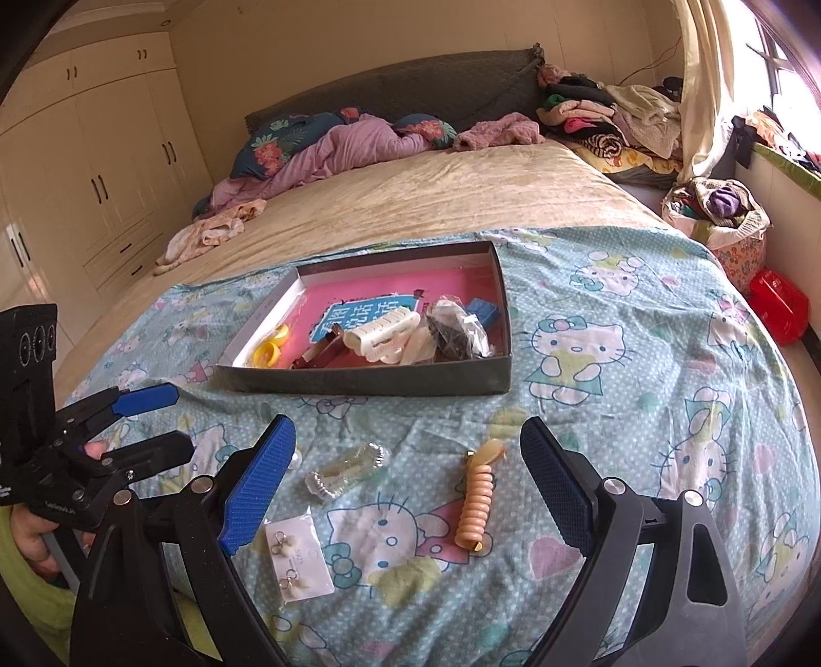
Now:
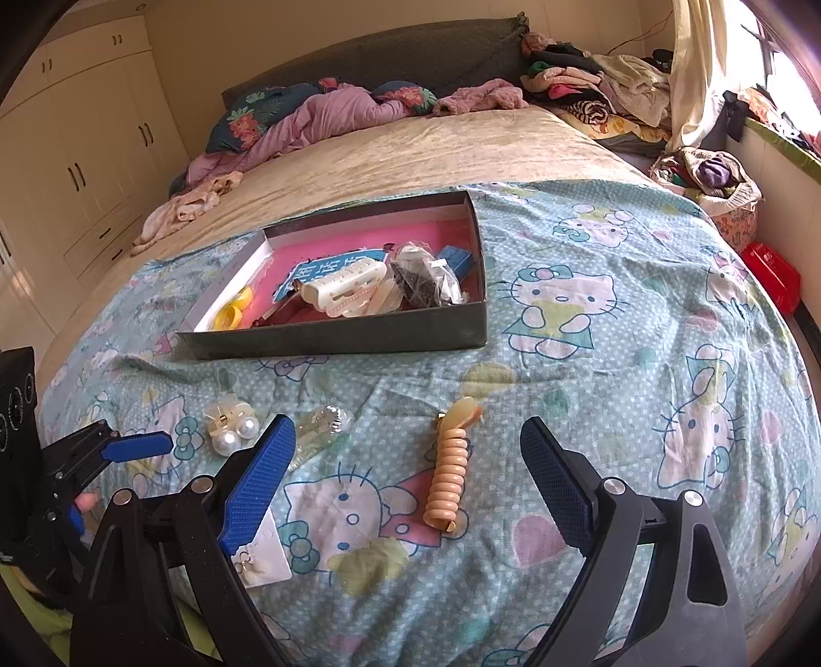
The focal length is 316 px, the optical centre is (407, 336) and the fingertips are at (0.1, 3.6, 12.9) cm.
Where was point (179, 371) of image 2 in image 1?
[219, 402]
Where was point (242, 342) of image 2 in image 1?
[284, 380]
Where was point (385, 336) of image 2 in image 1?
[420, 382]
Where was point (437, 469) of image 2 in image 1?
[466, 499]
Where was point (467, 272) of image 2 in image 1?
[492, 323]
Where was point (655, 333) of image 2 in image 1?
[658, 379]
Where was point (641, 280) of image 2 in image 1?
[648, 329]
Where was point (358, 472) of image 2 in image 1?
[396, 501]
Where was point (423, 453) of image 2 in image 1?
[454, 485]
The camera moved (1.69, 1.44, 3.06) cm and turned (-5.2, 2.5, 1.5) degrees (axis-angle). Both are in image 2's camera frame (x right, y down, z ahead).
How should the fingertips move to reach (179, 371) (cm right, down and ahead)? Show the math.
Same point in image 1: (219, 402)
Lens distortion: too large to triangulate
Depth ≈ 26.0 cm
Right of the camera ≈ -23.3 cm
Down from the camera ≈ 3.6 cm
From the fingertips = (right, down, depth) − fingertips = (-23.3, 3.6, 26.0) − (0.1, 3.6, 12.9) = (-23.4, 0.0, 13.1) cm
Between the fingers? no
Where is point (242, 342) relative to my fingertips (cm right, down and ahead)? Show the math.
Same point in image 1: (284, 380)
Lens distortion: too large to triangulate
Depth ≈ 24.7 cm
Right of the camera ≈ -14.3 cm
Down from the camera ≈ 0.5 cm
From the fingertips = (right, down, depth) − fingertips = (-14.3, 0.5, 24.7) − (0.1, 3.6, 12.9) = (-14.4, -3.1, 11.8) cm
Between the fingers? no
